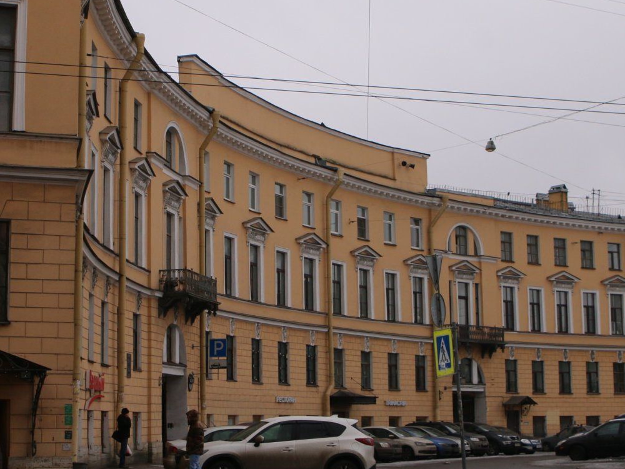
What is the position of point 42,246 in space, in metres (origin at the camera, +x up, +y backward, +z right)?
(-0.22, -21.71, -4.90)

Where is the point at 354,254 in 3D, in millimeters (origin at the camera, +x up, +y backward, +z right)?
(-931, -56552, 1932)

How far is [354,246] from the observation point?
5672 centimetres

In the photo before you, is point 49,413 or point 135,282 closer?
point 49,413

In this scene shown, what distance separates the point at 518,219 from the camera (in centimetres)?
6760

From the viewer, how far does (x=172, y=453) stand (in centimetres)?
3059

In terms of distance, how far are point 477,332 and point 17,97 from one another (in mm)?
44940

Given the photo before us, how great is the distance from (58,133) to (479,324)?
1797 inches

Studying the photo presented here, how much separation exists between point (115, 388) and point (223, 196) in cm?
1347

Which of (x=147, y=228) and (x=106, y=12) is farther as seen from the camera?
(x=147, y=228)

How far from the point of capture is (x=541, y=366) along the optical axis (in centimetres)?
6830

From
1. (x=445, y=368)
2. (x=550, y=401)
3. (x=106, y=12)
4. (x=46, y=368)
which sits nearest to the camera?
(x=46, y=368)

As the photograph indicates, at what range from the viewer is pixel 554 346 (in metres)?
68.8

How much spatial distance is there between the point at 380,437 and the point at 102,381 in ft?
49.5

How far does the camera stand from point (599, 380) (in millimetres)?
70470

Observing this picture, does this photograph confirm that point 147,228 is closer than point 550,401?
Yes

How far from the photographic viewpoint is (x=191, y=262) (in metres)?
43.5

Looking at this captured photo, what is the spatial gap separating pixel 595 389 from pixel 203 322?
33.2 metres

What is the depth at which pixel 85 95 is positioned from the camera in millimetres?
25225

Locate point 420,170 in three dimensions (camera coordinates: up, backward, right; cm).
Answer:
(329, -6258, 549)

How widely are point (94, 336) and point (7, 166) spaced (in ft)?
35.7

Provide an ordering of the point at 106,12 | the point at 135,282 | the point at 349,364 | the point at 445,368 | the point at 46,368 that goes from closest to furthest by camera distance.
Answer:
the point at 46,368 → the point at 445,368 → the point at 106,12 → the point at 135,282 → the point at 349,364

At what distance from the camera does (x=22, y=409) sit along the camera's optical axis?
70.1 ft
